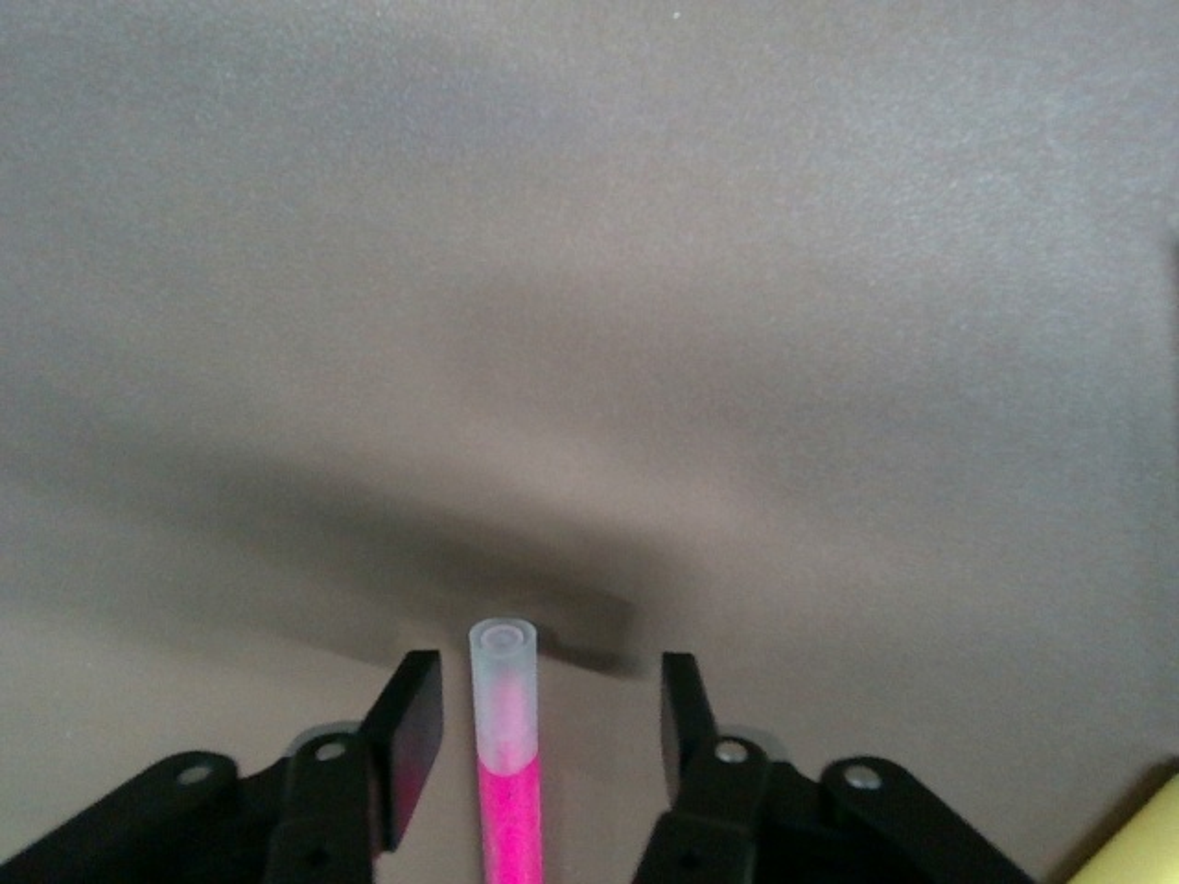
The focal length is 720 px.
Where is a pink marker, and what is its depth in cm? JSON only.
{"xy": [511, 774], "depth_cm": 17.2}
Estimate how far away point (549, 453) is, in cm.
15.1
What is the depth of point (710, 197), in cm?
13.0
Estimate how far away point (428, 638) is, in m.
0.171
